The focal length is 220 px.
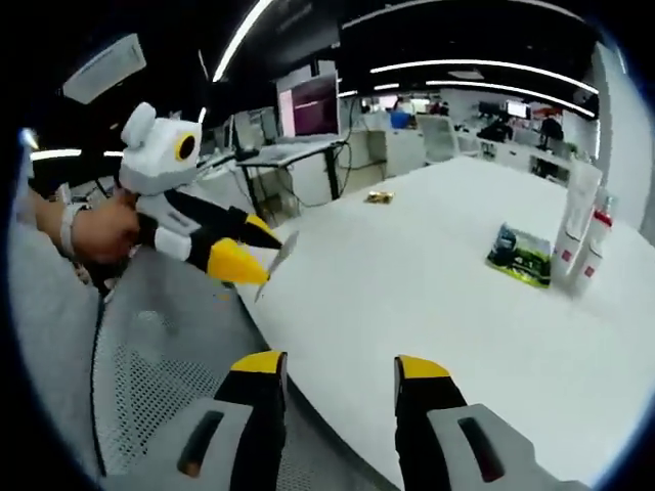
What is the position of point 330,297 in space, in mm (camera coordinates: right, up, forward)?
(-15, -53, 275)

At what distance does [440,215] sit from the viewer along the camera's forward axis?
41.1 centimetres

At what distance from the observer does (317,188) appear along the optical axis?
6.697 feet

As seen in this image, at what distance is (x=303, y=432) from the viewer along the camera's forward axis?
143 mm

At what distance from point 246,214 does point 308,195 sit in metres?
1.90

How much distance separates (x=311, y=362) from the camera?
20.2 cm

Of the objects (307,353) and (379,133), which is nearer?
(307,353)

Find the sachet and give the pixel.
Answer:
[272, 264]

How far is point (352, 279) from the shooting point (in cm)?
29.6

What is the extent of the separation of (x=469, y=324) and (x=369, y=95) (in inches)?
231.72

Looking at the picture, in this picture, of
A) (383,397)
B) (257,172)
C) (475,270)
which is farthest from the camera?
(257,172)

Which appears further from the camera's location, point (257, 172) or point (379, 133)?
point (379, 133)

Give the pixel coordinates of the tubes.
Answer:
[575,217]

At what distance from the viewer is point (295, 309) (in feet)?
0.87

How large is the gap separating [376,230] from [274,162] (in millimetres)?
345

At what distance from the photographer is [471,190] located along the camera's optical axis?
51.0cm

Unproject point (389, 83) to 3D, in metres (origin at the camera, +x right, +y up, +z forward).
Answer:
(1.233, 4.467, 4.174)

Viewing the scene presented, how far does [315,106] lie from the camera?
606 mm

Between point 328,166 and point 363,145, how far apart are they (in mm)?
2957
